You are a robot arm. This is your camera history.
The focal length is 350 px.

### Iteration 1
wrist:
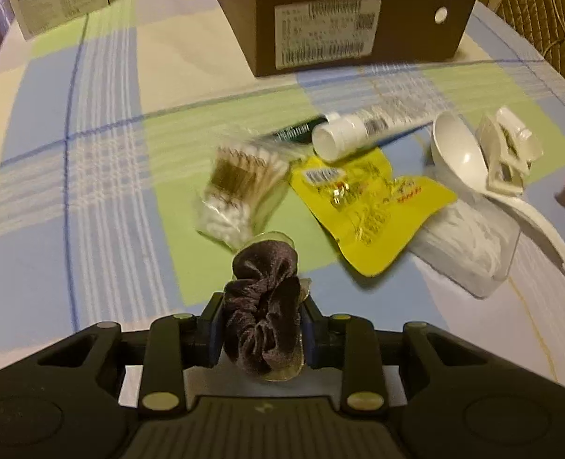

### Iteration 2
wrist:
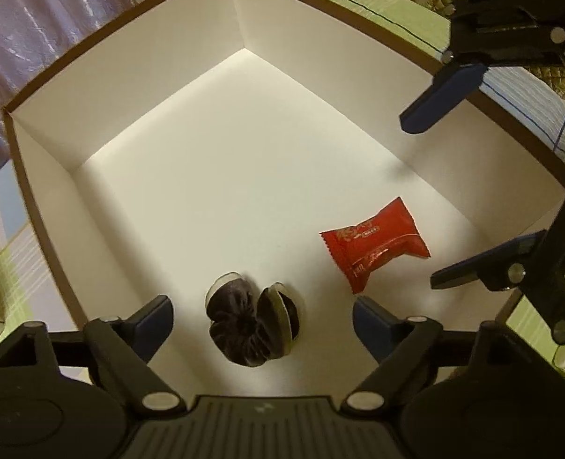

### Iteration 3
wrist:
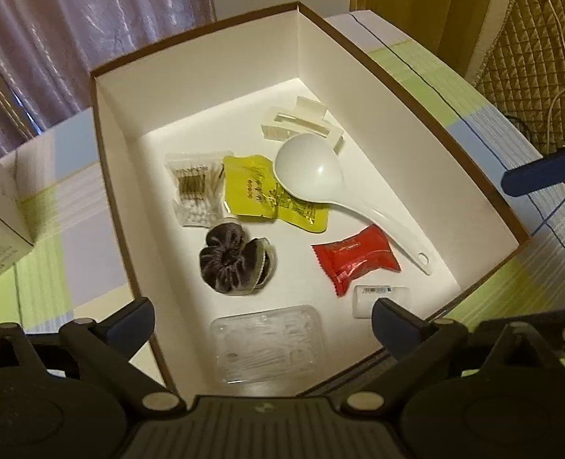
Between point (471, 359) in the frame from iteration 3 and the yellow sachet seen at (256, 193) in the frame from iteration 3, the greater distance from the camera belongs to the yellow sachet seen at (256, 193) in the frame from iteration 3.
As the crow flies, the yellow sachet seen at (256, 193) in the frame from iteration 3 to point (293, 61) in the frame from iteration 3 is 197 mm.
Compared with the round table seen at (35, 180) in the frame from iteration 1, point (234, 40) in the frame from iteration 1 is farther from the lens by 94 mm.
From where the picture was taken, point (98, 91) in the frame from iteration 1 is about 278 mm away.
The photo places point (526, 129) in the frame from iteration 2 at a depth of 156 mm.
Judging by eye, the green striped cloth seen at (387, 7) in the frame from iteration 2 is 365 mm from the camera.
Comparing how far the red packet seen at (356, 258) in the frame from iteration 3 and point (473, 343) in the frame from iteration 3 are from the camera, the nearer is point (473, 343) in the frame from iteration 3.
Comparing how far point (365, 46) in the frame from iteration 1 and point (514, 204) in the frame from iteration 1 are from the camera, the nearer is point (514, 204) in the frame from iteration 1.
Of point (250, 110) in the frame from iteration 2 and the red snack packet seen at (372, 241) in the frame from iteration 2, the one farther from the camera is point (250, 110) in the frame from iteration 2.
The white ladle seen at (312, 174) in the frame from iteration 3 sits 327 mm from the camera.
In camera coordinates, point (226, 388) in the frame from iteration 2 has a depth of 225 mm.
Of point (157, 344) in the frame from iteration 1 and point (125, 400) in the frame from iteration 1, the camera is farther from point (125, 400) in the frame from iteration 1.
